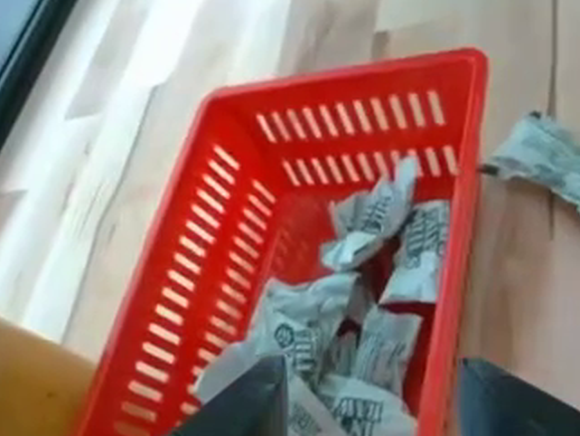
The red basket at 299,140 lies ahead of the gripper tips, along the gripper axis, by 0.141 metres.
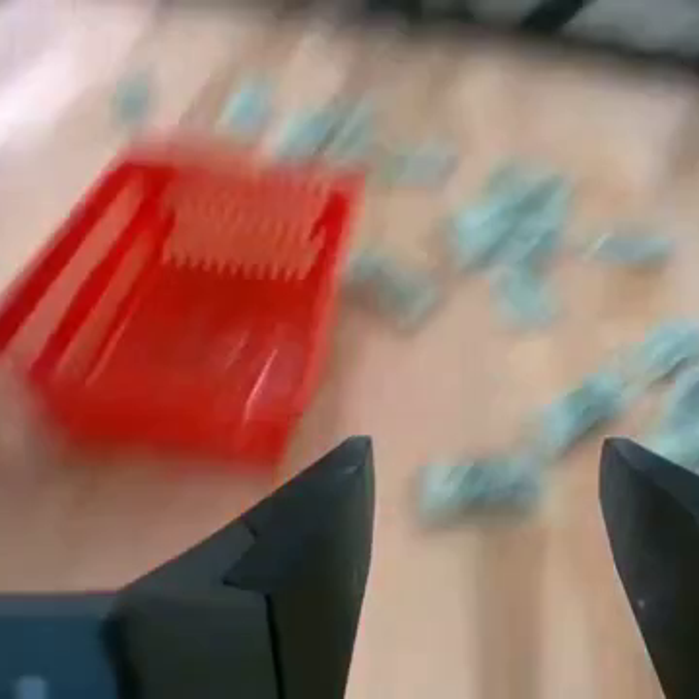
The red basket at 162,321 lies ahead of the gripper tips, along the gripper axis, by 0.138 metres.
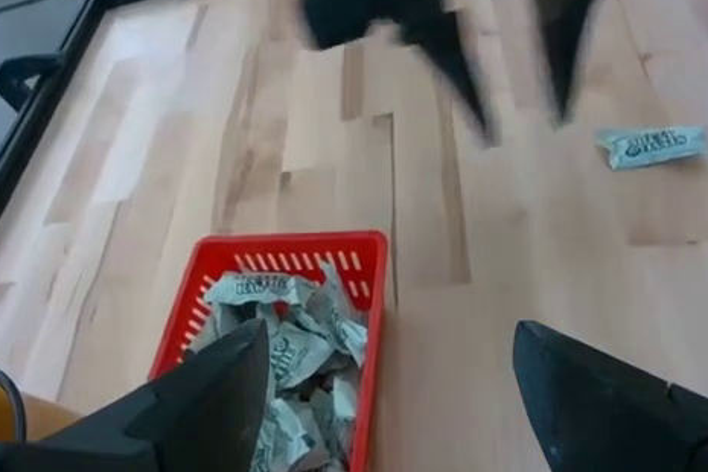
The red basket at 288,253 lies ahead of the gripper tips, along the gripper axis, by 0.160 metres.
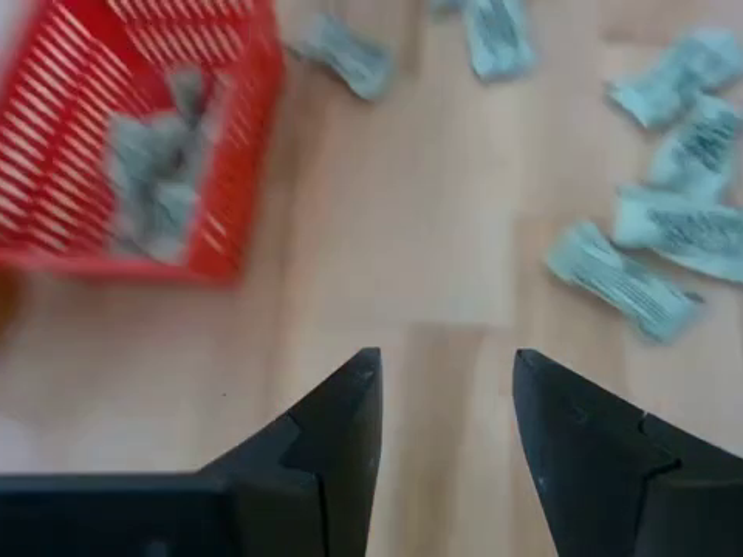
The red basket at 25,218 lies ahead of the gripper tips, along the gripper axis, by 0.117 metres.
